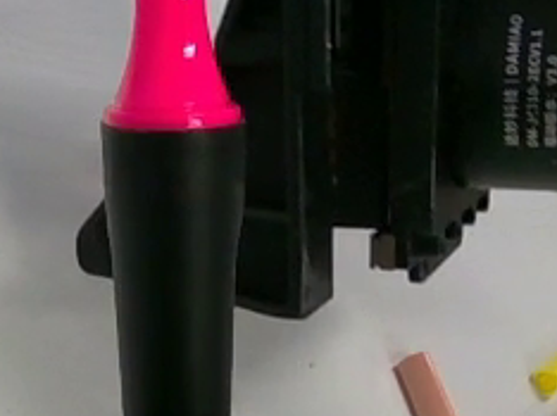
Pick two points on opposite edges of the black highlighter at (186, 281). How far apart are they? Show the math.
Actual span ~ 1.4 cm
Edges: (115, 281), (234, 281)
Apparent span = 234 - 115 = 119 px
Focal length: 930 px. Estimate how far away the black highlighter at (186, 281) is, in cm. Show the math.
Distance from the camera = focal length * actual span / apparent span = 930 * 1.4 / 119 = 10.9 cm
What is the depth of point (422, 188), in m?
0.217
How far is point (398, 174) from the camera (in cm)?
21.8
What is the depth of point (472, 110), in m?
0.215
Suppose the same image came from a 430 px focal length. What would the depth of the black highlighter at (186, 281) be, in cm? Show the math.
Distance from the camera = focal length * actual span / apparent span = 430 * 1.4 / 119 = 5.1 cm
